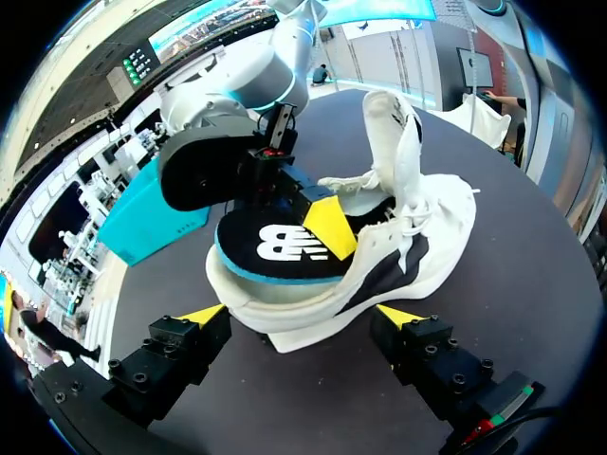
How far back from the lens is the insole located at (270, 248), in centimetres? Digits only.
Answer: 11.8
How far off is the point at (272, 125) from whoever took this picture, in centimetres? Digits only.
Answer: 13.7
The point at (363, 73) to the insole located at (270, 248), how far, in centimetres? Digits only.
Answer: 509.0
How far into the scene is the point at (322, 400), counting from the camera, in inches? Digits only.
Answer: 5.4
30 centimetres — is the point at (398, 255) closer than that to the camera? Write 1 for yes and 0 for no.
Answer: 1
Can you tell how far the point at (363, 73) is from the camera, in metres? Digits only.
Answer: 3.370
